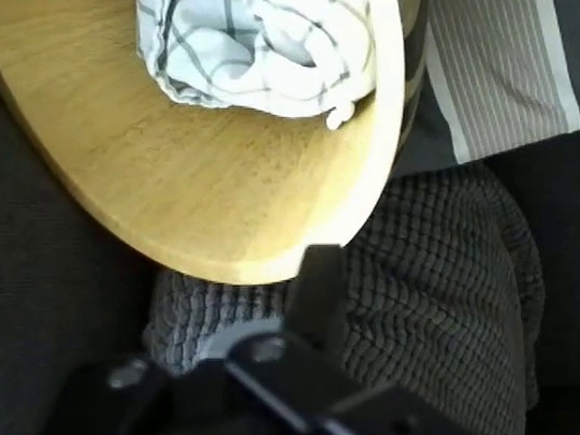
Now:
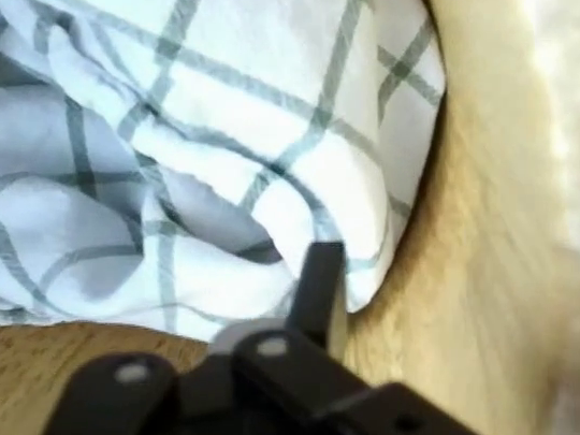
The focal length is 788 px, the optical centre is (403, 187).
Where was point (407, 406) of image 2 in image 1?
on the gripper
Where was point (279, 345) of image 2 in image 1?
on the gripper
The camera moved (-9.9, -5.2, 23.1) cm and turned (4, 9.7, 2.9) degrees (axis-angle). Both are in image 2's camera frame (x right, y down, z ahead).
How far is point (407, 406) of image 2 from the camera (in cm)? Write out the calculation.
Same point in image 1: it moves with the camera, so can't triangulate
Estimated depth ≈ 9.5 cm
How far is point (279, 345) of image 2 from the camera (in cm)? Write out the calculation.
Same point in image 1: it moves with the camera, so can't triangulate
Estimated depth ≈ 11.6 cm
